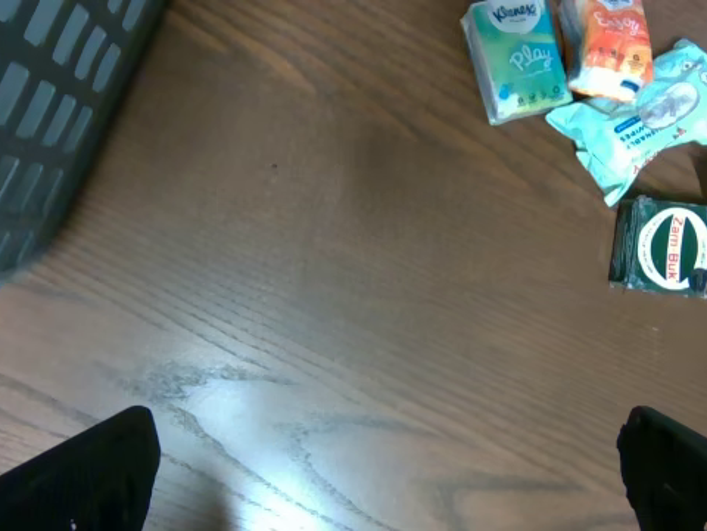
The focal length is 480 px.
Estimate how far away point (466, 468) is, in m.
0.34
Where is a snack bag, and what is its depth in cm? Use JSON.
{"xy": [684, 111], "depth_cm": 30.5}
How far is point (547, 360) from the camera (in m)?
0.34
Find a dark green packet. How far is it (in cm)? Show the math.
Location: (665, 230)
Edges: (658, 292), (671, 202)
Apparent size = √((671 − 658)² + (292 − 202)²) = 91 px
True size ≈ 6.2 cm
Distance from the camera = focal length × true size / apparent size = 480 × 6.2 / 91 = 32.7 cm
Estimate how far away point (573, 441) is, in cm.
34.4
